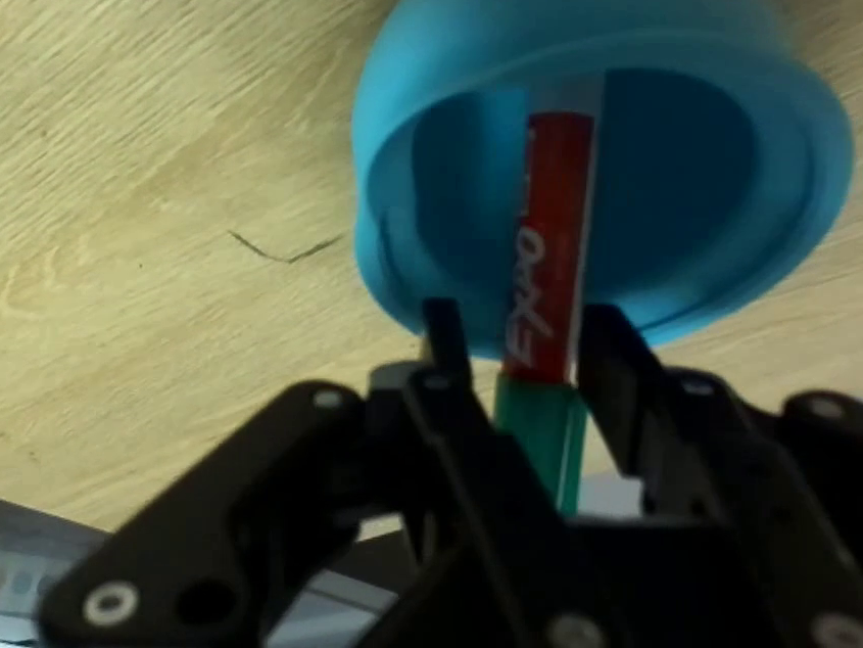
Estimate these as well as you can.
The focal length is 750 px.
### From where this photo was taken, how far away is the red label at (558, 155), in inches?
About 6.3 inches from the camera.

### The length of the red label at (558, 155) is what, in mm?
Probably 58 millimetres.

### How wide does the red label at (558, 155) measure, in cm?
1.4 centimetres or so.

